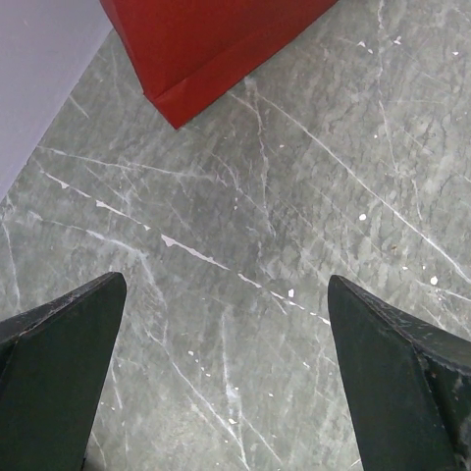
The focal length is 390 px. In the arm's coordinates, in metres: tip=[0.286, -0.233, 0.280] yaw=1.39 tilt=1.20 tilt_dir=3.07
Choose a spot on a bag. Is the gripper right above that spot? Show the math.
Bag: at (192, 48)
Spot straight below the gripper: (314, 335)
Offset right in the picture ≈ -0.102 m
Offset up in the picture ≈ 0.289 m
Picture right, in the arm's axes = (cos(yaw), sin(yaw)) = (cos(1.39), sin(1.39)) = (0.180, 0.984)
Picture up, in the arm's axes = (-sin(yaw), cos(yaw)) = (-0.984, 0.180)
Move = offset right × picture right + offset up × picture up = -0.102 × (0.180, 0.984) + 0.289 × (-0.984, 0.180) = (-0.303, -0.048) m
Goal = tip + move = (0.286, -0.233) + (-0.303, -0.048) = (-0.017, -0.281) m
Distance to move = √((-0.303)² + (-0.048)²) = 0.307 m
Lined up (within 0.02 m)? 0.307 ≥ 0.02, so no
